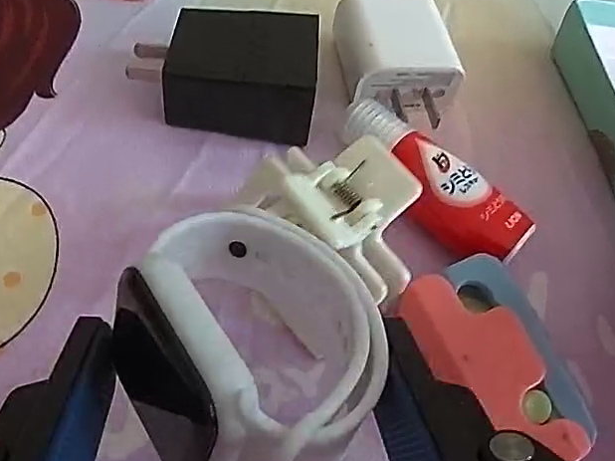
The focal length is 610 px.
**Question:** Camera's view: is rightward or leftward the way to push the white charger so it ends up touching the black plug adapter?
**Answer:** leftward

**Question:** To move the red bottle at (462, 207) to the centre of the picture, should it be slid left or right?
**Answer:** left

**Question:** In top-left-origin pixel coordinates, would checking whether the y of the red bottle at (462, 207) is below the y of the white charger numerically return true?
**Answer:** no

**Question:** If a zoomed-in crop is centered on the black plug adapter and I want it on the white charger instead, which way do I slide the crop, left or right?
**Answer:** right

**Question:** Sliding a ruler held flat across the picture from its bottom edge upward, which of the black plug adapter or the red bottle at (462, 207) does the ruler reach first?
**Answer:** the red bottle

